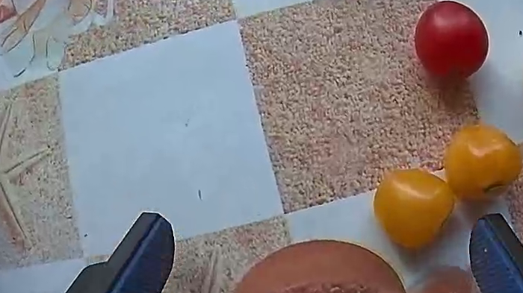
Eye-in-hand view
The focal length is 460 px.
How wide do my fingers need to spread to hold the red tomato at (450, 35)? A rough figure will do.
Probably around 2 cm.
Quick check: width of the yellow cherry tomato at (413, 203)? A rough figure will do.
2 cm wide.
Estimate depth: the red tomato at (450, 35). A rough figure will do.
13 cm from the camera.
